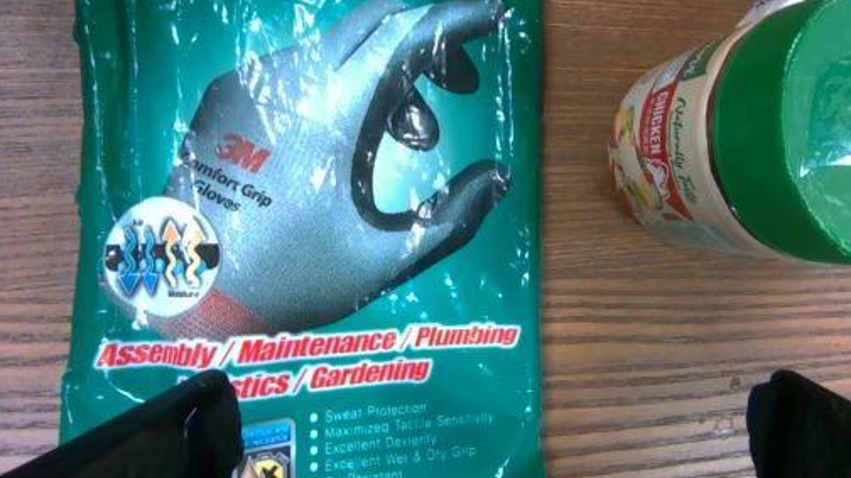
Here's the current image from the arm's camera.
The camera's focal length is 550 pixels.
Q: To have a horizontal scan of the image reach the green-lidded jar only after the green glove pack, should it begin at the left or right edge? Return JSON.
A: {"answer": "left"}
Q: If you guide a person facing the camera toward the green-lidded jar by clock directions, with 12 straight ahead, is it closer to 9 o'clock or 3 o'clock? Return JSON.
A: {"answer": "9 o'clock"}
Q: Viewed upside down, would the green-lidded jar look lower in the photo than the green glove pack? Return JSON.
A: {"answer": "no"}
